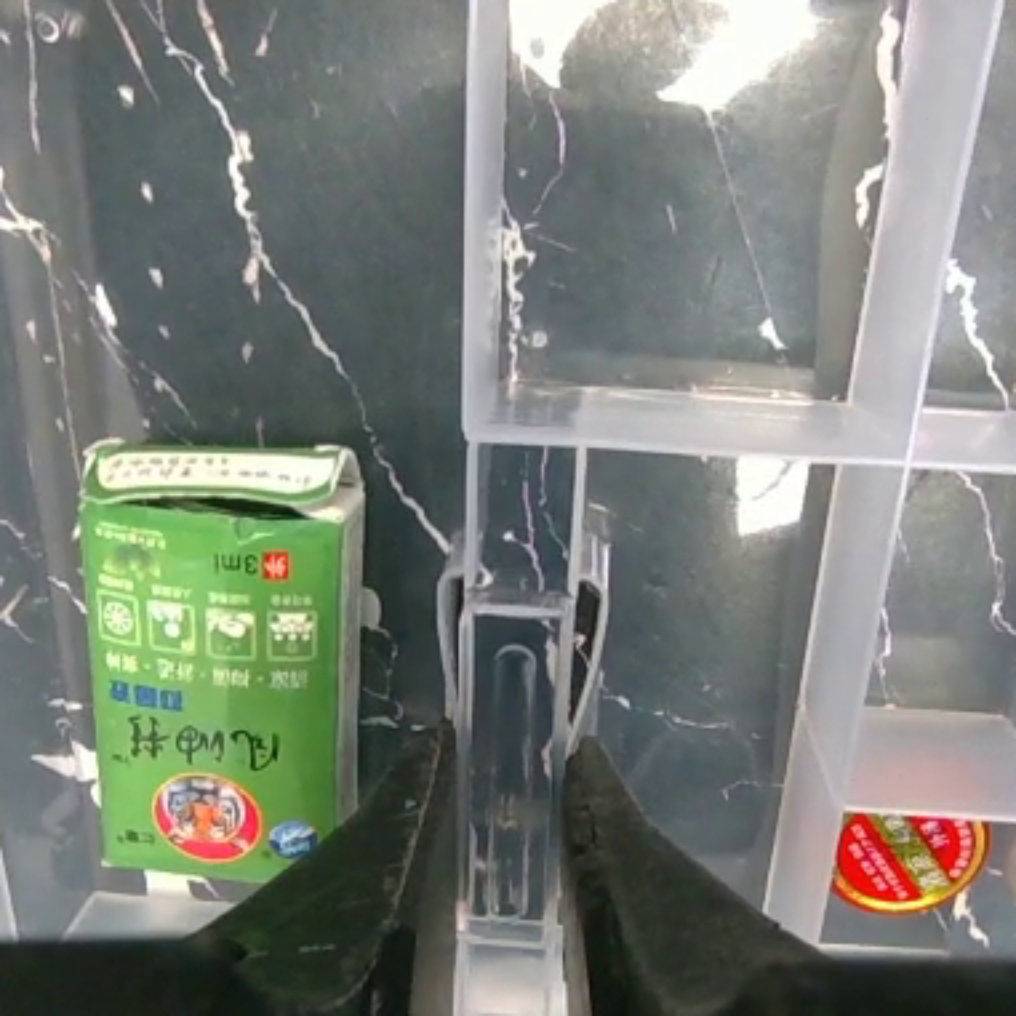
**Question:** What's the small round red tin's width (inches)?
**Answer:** about 0.9 in

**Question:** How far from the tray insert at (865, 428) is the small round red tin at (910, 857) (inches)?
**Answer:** about 2.6 in

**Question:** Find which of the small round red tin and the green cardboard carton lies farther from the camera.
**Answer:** the small round red tin

